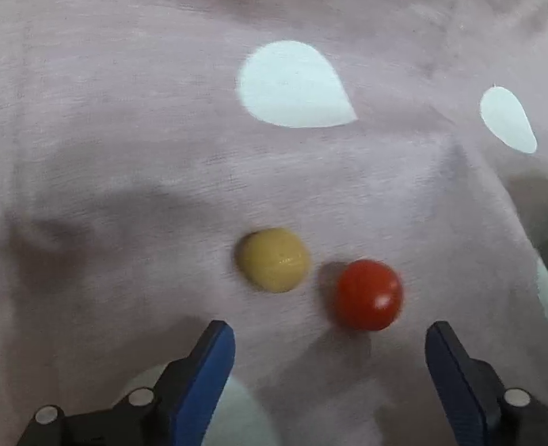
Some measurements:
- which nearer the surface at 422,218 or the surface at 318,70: The surface at 422,218.
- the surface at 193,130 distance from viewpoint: 148 mm.
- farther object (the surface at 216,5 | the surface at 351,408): The surface at 216,5.
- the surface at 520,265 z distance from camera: 136 mm.
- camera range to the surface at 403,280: 151 mm.
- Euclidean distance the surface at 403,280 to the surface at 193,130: 115 mm.
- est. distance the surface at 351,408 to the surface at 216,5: 195 mm.
